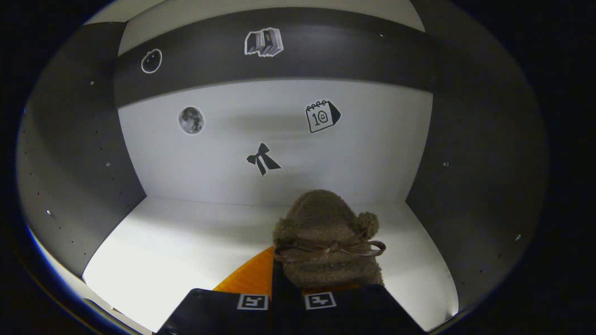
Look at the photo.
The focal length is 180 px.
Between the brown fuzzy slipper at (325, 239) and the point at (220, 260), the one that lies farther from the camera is the point at (220, 260).
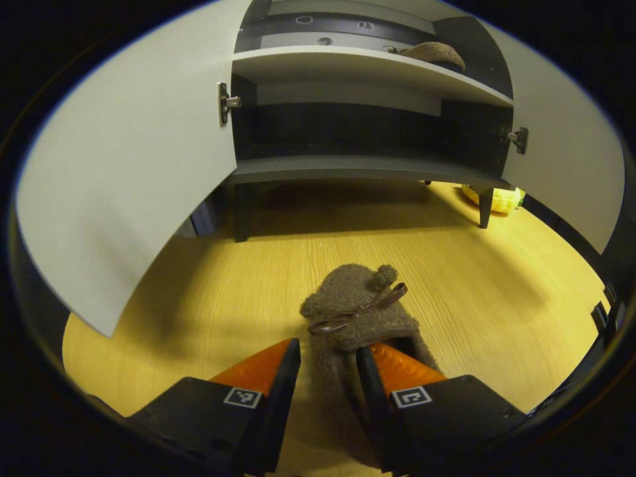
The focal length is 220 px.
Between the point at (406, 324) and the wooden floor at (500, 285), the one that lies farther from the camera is the wooden floor at (500, 285).
